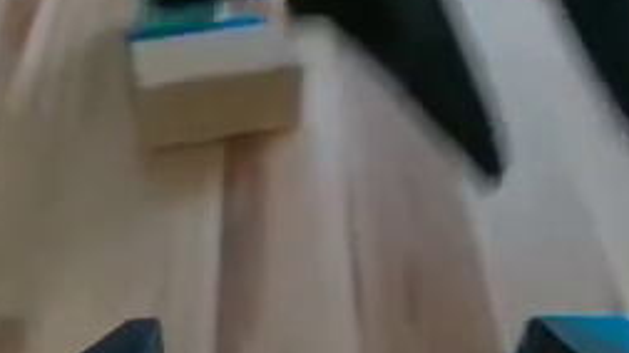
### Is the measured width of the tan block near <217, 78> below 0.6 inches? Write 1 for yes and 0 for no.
0

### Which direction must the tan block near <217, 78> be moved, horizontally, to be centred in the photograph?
right

